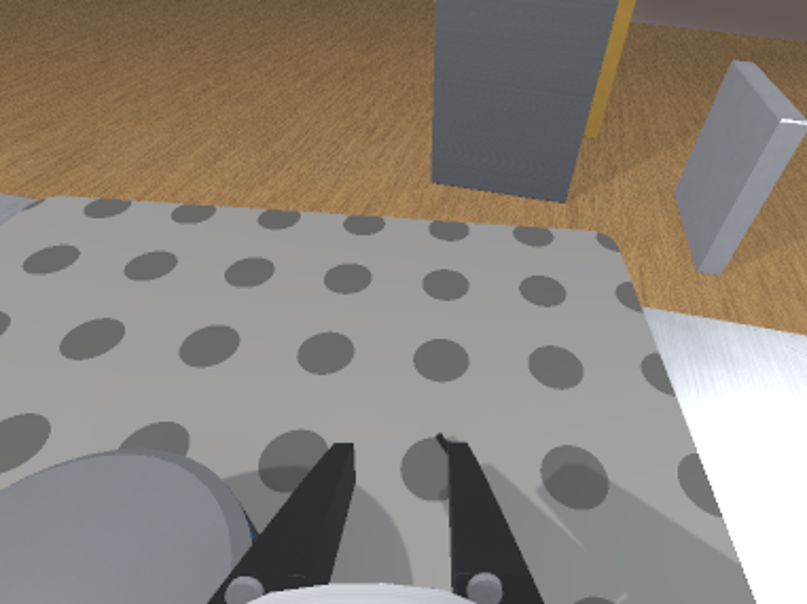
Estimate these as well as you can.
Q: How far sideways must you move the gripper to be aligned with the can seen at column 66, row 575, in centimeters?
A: left by 7.4
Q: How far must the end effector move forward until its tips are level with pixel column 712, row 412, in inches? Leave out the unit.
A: 2.2
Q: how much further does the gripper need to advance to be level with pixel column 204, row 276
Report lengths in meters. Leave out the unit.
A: 0.114
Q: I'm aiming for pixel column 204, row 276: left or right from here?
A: left
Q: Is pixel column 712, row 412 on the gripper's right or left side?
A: right
